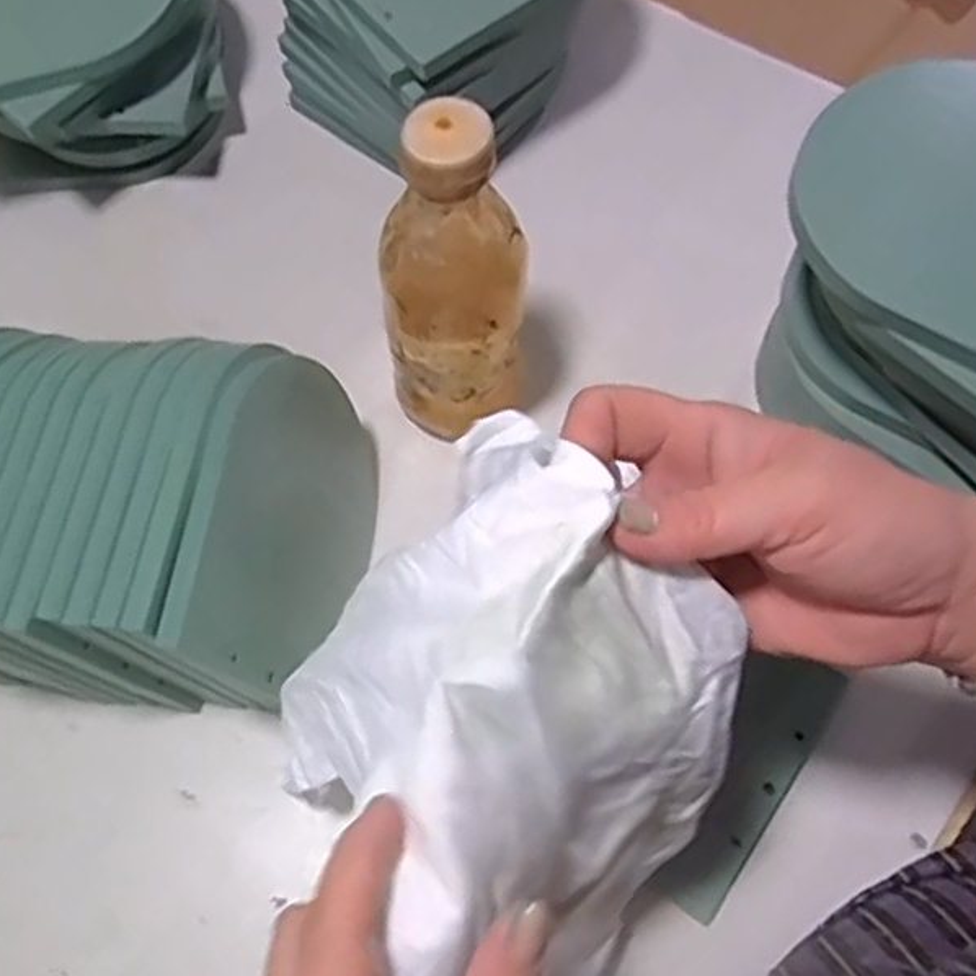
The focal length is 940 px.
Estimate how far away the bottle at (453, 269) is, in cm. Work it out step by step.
Edge pixels: (429, 99), (468, 430)
Actual span ≈ 16.6 cm
Apparent span = √((468 - 429)² + (430 - 99)²) = 333 px
Distance = focal length × actual span / apparent span = 940 × 16.6 / 333 = 46.9 cm
